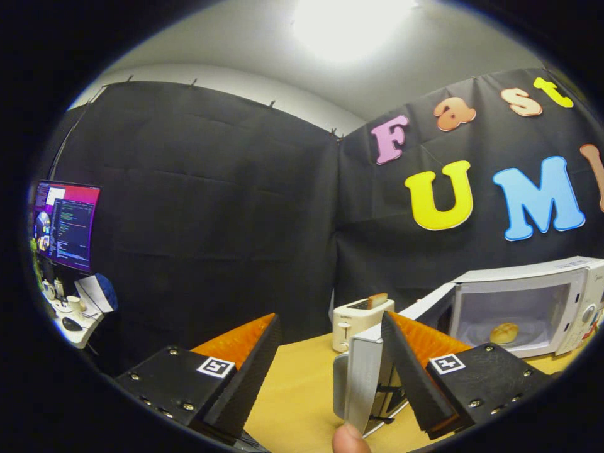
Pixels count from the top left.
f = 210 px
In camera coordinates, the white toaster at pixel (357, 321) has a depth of 0.42 meters.
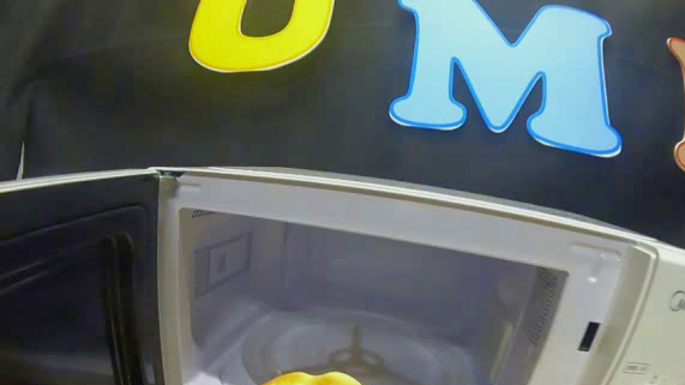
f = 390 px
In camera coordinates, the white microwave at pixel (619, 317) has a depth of 0.17 meters.
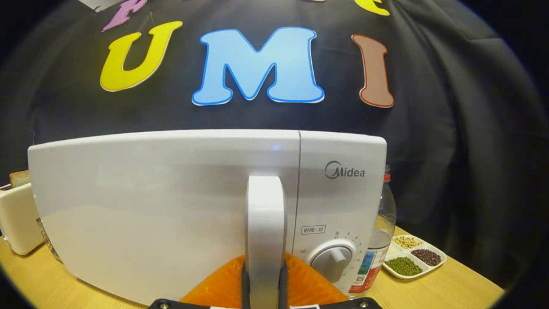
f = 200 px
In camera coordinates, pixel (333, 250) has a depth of 0.14 meters.
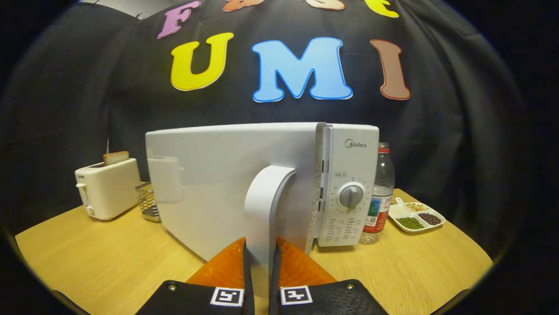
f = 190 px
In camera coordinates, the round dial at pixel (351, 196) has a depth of 0.27 meters.
